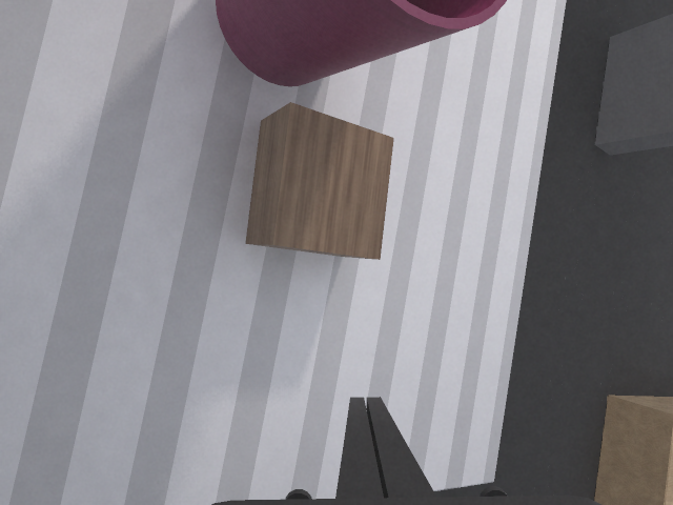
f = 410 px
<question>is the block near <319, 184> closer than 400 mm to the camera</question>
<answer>Yes.</answer>
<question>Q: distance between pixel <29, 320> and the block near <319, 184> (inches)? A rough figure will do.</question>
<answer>That's roughly 5 in.</answer>
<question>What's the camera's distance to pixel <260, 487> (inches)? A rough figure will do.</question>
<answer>Maybe 8 in.</answer>
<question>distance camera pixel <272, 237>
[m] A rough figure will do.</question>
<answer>0.17 m.</answer>
